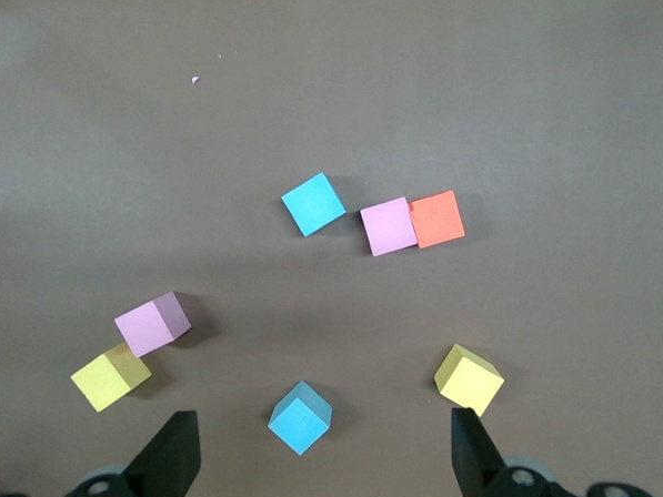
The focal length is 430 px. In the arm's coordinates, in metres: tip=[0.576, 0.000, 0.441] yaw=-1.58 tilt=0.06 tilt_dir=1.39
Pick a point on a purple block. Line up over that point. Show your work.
Purple block: at (388, 220)
Where the gripper would land: (362, 266)
Gap right in the image ≈ 0.034 m
Gap up in the image ≈ 0.066 m
Image right, in the arm's axes = (cos(yaw), sin(yaw)) = (cos(-1.58), sin(-1.58)) = (-0.009, -1.000)
Image up, in the arm's axes = (-sin(yaw), cos(yaw)) = (1.000, -0.009)
Move = gap right × image right + gap up × image up = 0.034 × (-0.009, -1.000) + 0.066 × (1.000, -0.009) = (0.066, -0.035) m
New position = tip + move = (0.576, 0.000) + (0.066, -0.035) = (0.642, -0.035) m
Distance to move = √(0.066² + (-0.035)²) = 0.075 m
Lined up already (within 0.02 m)? 0.075 ≥ 0.02, so no
